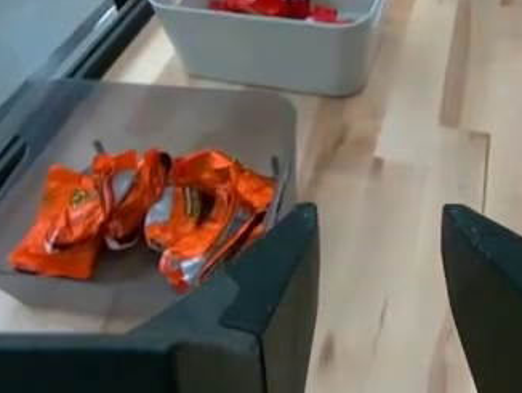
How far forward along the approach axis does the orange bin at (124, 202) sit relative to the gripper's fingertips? Approx. 212 millimeters.
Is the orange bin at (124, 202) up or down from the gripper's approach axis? Down.
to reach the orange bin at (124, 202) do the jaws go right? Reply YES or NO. NO
